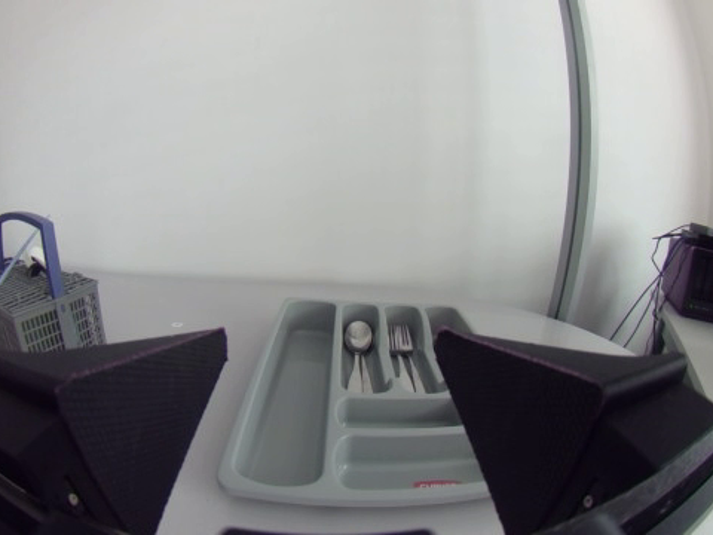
Q: Need depth of pixel (144, 259) from the camera. (in centimetres) Tell me briefly.
A: The distance between the lens and pixel (144, 259) is 75.3 cm.
Q: What's the camera depth reading for pixel (282, 297) in centimetres? Tell me briefly.
A: Pixel (282, 297) is at a depth of 70.1 cm.
Q: Estimate the true distance between pixel (199, 27) and pixel (250, 262). (in centimetres) Tell me briefly.
A: In the real scene, pixel (199, 27) and pixel (250, 262) are separated by 62.4 cm, point to point.
Q: Camera distance of pixel (250, 262) in centimetres? Tell me briefly.
A: From where the picture was taken, pixel (250, 262) is about 78.9 cm away.
Q: quick q: pixel (122, 306) farther from cam than pixel (468, 64)?
A: no
Q: Measure pixel (468, 64) to pixel (122, 306), straight line. (in centimetres) Tell me briefly.
A: The Euclidean distance from pixel (468, 64) to pixel (122, 306) measures 97.8 cm.
Q: What's the z-distance of pixel (199, 27) from the camera in centimetres? Tell me briefly.
A: From the lens, pixel (199, 27) is about 61.7 cm away.
Q: Pixel (315, 72) closer than 200 cm to the lens?
A: yes
